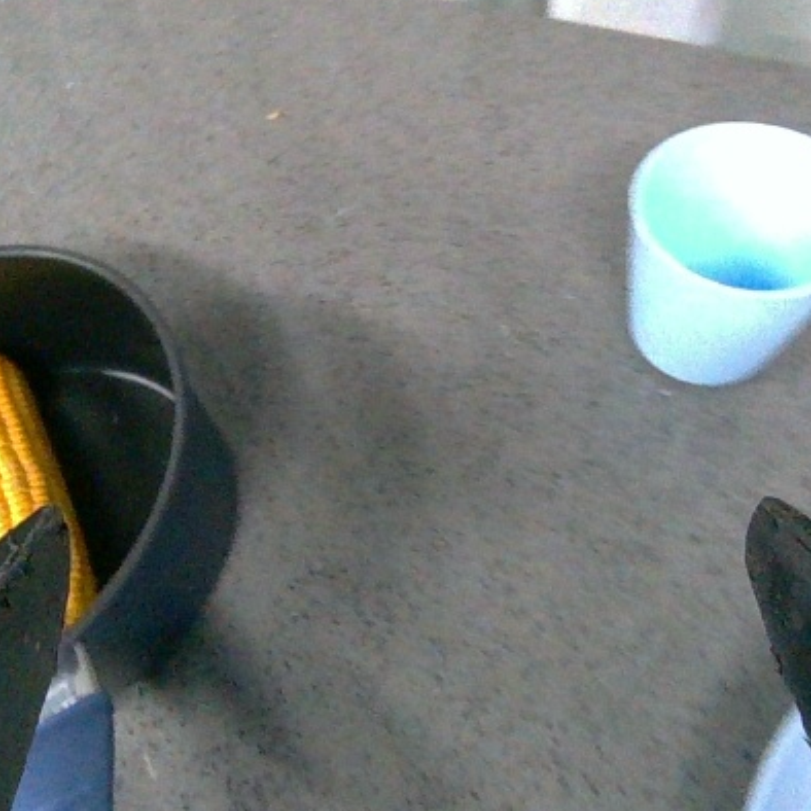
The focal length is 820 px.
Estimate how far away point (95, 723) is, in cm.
23.2
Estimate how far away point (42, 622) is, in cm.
9.1
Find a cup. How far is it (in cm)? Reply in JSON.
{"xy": [756, 219], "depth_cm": 31.2}
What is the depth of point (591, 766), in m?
0.27
